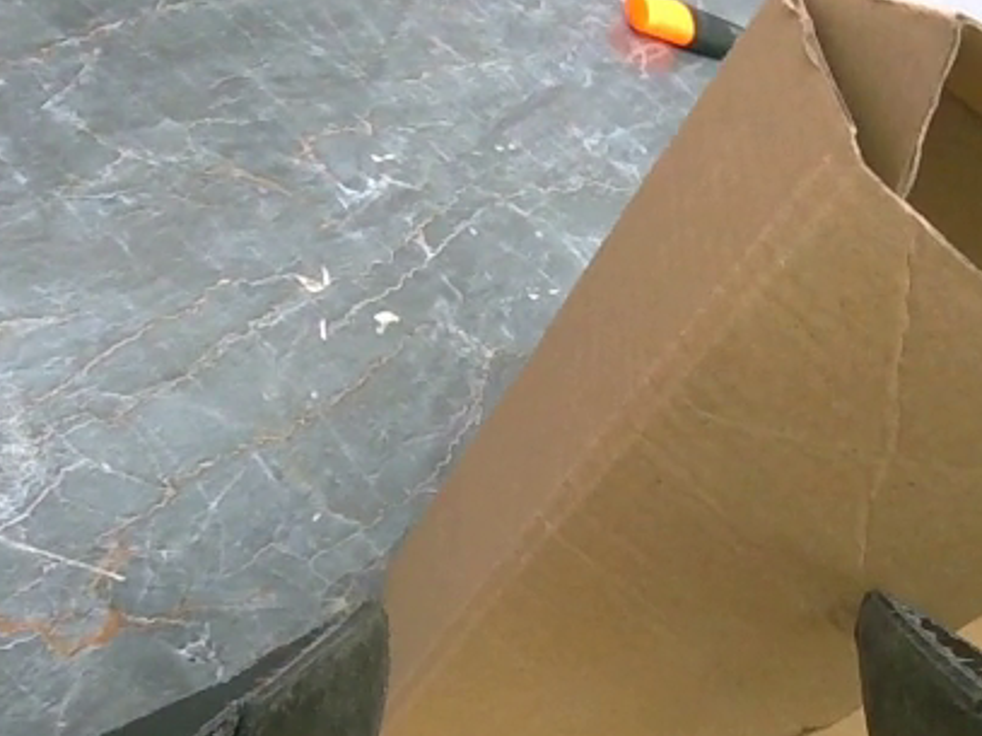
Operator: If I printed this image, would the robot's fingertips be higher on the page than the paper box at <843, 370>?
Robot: No.
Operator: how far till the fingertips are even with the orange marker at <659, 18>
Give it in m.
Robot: The axial distance from the jaws to the orange marker at <659, 18> is 0.429 meters.
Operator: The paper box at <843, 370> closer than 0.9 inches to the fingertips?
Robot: No.
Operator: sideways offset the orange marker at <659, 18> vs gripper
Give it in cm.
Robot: Measured left/right from the fingertips, the orange marker at <659, 18> sits 1.6 centimeters right.
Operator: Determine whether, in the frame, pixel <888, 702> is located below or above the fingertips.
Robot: In the frame, pixel <888, 702> is below the fingertips.
